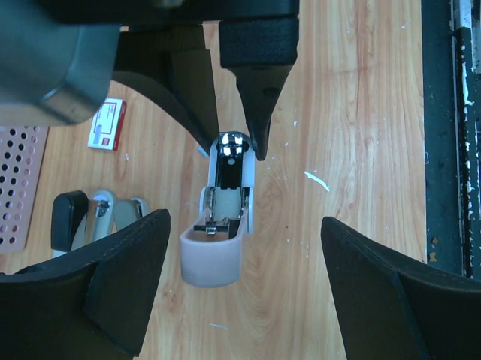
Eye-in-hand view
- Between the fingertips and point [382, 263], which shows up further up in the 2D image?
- The fingertips.
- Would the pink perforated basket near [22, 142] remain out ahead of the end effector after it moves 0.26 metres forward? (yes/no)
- No.
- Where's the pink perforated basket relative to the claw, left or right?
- Left.
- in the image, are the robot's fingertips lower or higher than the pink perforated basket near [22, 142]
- Lower.
